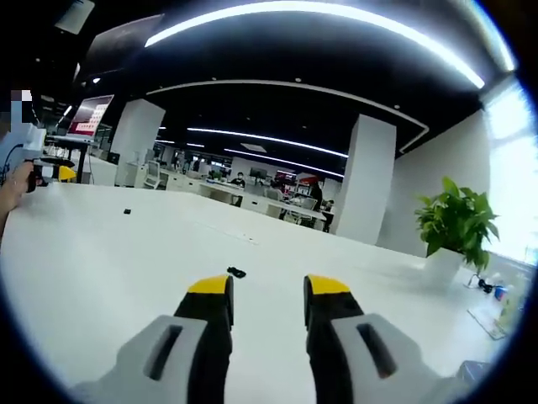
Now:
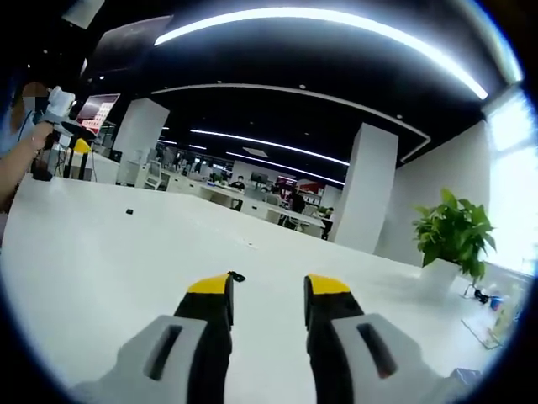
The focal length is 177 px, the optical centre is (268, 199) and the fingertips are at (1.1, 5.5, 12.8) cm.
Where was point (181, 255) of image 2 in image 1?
[180, 253]
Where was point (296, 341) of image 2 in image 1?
[296, 339]
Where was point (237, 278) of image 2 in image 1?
[237, 274]
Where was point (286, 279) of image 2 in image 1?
[286, 276]
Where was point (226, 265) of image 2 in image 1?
[226, 263]
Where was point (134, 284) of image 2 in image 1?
[134, 285]
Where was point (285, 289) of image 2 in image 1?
[285, 285]
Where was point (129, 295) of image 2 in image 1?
[129, 295]
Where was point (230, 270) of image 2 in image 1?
[230, 266]
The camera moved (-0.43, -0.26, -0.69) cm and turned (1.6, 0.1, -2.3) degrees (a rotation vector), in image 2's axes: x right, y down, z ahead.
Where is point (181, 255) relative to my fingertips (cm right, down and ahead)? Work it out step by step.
Same point in image 1: (180, 253)
Lens distortion: too large to triangulate
Estimated depth ≈ 29.8 cm
Right of the camera ≈ -16.7 cm
Down from the camera ≈ 10.6 cm
Offset = (right, down, depth) - fingertips = (-16.7, 10.6, 29.8) - (1.1, 5.5, 12.8) = (-17.8, 5.1, 17.0) cm
Between the fingers? no
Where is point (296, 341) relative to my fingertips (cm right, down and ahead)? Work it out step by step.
Same point in image 1: (296, 339)
Lens distortion: too large to triangulate
Estimated depth ≈ 16.1 cm
Right of the camera ≈ 3.4 cm
Down from the camera ≈ 17.0 cm
Offset = (right, down, depth) - fingertips = (3.4, 17.0, 16.1) - (1.1, 5.5, 12.8) = (2.3, 11.5, 3.3) cm
Between the fingers? no
